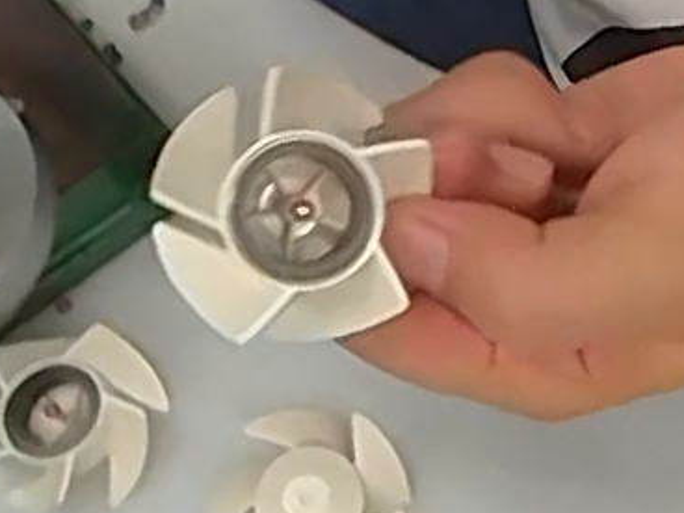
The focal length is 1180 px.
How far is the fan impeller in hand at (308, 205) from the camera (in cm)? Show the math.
Edges: (150, 189), (431, 189)
Real size ≈ 4.6 cm
Apparent size = 431 - 150 = 281 px
Distance from the camera = focal length · real size / apparent size = 1180 · 4.6 / 281 = 19.3 cm
